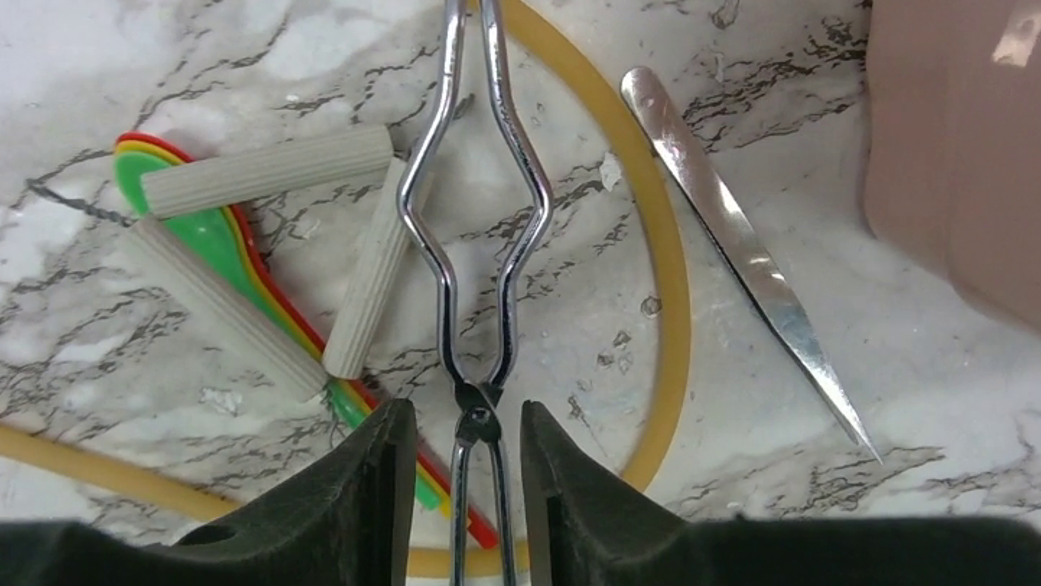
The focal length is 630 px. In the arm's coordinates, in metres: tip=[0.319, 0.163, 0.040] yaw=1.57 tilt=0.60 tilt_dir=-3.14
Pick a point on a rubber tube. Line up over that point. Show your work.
Rubber tube: pixel (664, 276)
Going straight down, the gripper lands at: (470, 385)
Gap right in the image ≈ 0.052 m
Gap up in the image ≈ 0.028 m
Image right, in the arm's axes = (cos(yaw), sin(yaw)) = (cos(1.57), sin(1.57)) = (0.001, 1.000)
Image up, in the arm's axes = (-sin(yaw), cos(yaw)) = (-1.000, 0.001)
Move = gap right · image right + gap up · image up = 0.052 · (0.001, 1.000) + 0.028 · (-1.000, 0.001) = (-0.028, 0.052) m
Goal = tip + move = (0.319, 0.163) + (-0.028, 0.052) = (0.291, 0.215) m
Distance to move = √((-0.028)² + 0.052²) = 0.059 m
Lined up before moving (within 0.02 m)? 0.059 ≥ 0.02, so no
